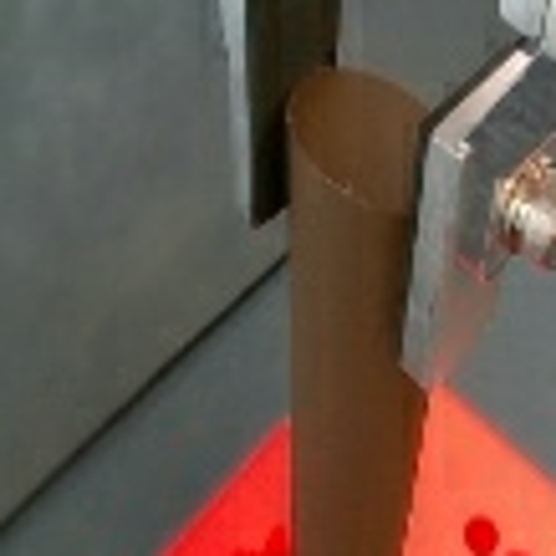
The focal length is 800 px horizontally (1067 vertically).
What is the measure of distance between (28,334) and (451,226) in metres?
0.339

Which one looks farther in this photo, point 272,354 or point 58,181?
point 272,354

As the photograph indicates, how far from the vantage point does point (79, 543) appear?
40.9 cm

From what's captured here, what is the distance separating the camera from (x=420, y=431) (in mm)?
185

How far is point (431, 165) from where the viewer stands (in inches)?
4.86

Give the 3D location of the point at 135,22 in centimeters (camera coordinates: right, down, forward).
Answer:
(-7.8, -10.4, 45.8)

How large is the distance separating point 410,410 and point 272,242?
32.9 centimetres

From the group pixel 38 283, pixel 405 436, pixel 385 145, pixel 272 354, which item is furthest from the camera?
pixel 272 354

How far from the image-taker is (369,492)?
0.190 metres

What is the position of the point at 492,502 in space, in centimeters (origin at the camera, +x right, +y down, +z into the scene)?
(9.7, 7.6, 35.3)

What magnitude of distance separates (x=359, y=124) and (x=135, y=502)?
12.01 inches

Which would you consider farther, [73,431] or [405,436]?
[73,431]

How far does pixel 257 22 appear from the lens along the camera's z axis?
14.5 cm

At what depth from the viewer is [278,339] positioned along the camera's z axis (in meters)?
0.476

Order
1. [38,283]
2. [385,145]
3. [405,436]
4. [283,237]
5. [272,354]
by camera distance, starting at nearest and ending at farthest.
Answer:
[385,145]
[405,436]
[38,283]
[272,354]
[283,237]

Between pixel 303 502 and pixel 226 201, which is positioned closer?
pixel 303 502

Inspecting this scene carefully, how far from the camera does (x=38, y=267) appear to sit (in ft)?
1.399

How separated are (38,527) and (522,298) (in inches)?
11.74

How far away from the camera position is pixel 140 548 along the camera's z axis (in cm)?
40.5

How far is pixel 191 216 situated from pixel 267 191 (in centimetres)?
31.3

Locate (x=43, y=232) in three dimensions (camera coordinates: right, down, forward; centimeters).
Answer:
(-12.3, -1.7, 42.8)

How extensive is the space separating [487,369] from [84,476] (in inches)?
9.11

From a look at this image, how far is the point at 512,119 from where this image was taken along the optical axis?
0.118 metres
